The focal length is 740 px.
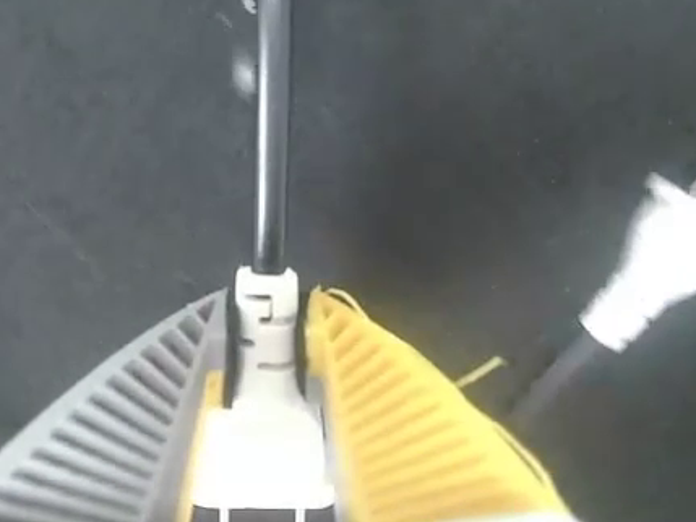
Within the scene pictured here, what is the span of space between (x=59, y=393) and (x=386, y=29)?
0.110 meters

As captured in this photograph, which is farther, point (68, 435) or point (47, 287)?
point (47, 287)

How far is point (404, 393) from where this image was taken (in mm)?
105

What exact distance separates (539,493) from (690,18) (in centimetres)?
9.4

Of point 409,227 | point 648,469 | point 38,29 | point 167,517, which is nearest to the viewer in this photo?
point 167,517

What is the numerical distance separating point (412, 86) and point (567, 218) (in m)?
0.043

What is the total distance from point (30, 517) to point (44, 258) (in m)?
0.082

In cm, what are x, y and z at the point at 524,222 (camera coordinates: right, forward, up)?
(3.6, 15.3, 0.8)

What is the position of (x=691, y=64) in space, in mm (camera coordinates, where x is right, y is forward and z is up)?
(64, 138, 37)

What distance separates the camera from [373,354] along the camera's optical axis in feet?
0.378

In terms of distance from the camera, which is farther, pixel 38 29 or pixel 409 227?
pixel 409 227

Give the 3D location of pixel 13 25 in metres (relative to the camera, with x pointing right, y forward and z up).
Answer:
(-0.060, 0.127, 0.042)

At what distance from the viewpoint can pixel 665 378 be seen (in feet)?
0.580

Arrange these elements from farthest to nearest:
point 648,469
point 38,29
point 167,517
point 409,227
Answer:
point 648,469 → point 409,227 → point 38,29 → point 167,517

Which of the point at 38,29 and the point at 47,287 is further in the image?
the point at 47,287

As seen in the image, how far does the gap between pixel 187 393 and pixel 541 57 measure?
0.285 feet

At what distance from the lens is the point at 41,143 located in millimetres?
139

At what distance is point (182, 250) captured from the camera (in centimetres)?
15.2

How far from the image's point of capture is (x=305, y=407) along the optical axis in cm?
13.3

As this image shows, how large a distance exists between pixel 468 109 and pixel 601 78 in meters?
0.025

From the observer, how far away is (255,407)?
0.132 meters

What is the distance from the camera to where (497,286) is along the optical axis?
6.33 inches

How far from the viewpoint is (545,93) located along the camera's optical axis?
0.456 feet
